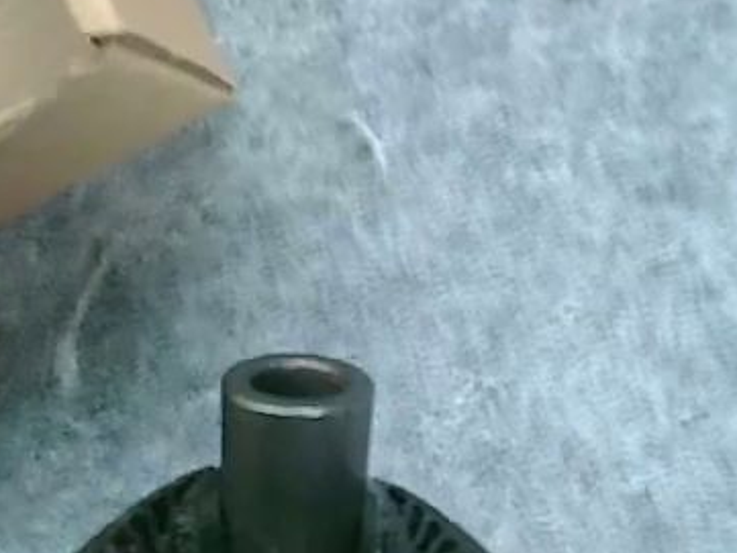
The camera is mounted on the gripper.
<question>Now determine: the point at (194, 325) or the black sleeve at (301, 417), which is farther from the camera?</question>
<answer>The point at (194, 325).</answer>
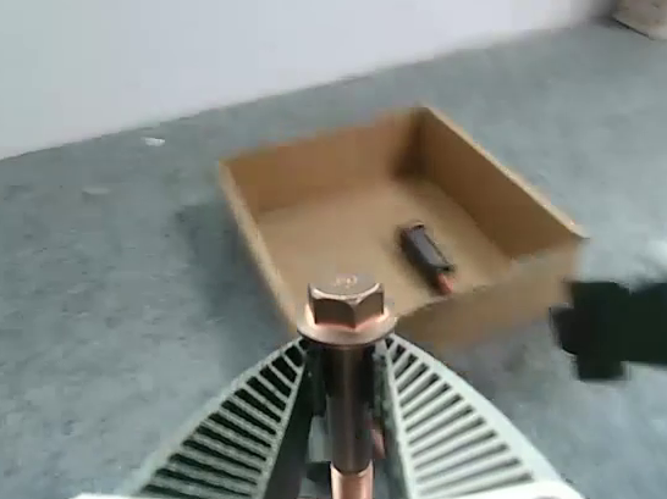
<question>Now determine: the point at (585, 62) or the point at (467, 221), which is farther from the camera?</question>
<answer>The point at (585, 62).</answer>
